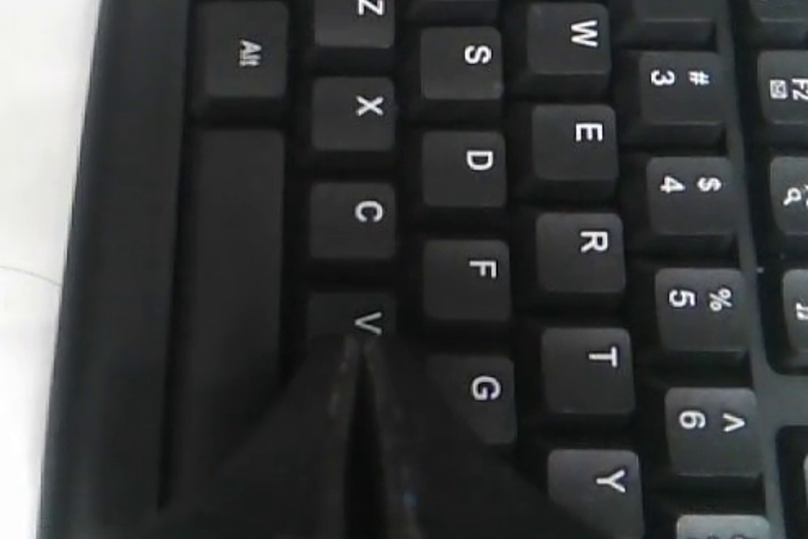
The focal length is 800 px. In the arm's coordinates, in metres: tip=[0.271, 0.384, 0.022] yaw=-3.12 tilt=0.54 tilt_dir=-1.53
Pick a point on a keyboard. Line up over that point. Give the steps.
Keyboard: at (482, 164)
Where the gripper would land: (358, 434)
Error right in the picture ≈ 0.020 m
Error up in the picture ≈ 0.044 m
Picture right, in the arm's axes = (cos(yaw), sin(yaw)) = (cos(-3.12), sin(-3.12)) = (-1.000, -0.022)
Picture up, in the arm's axes = (-sin(yaw), cos(yaw)) = (0.022, -1.000)
Move = error right × picture right + error up × picture up = 0.020 × (-1.000, -0.022) + 0.044 × (0.022, -1.000) = (-0.019, -0.044) m
New position = tip + move = (0.271, 0.384) + (-0.019, -0.044) = (0.252, 0.340) m
Distance to move = √((-0.019)² + (-0.044)²) = 0.048 m
Lined up before moving (within 0.02 m)? 0.048 ≥ 0.02, so no
